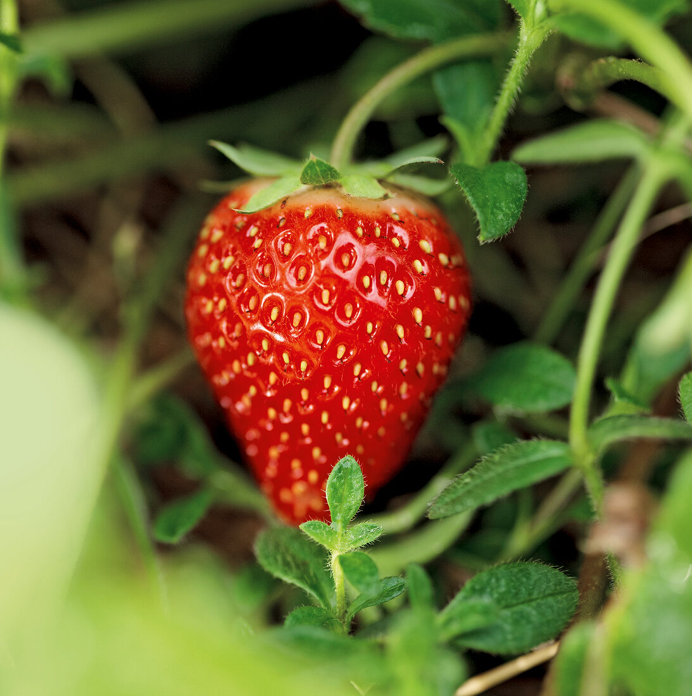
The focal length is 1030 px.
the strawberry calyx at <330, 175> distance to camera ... 11.3cm
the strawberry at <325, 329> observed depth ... 11.2cm
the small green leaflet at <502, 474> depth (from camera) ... 10.1cm
